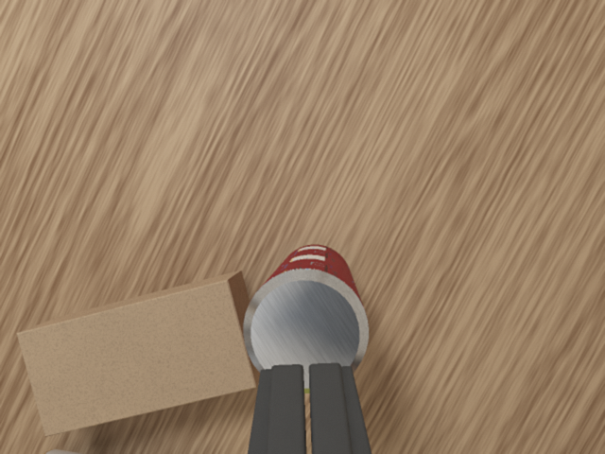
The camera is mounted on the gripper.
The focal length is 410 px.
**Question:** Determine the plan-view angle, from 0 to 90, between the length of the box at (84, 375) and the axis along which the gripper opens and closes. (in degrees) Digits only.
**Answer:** 13

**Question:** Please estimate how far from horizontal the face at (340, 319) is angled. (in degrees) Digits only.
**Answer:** 0

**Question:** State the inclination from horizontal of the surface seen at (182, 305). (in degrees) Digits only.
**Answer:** 0

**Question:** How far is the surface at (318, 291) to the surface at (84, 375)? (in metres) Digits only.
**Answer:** 0.19

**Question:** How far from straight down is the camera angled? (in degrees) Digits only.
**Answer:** 4

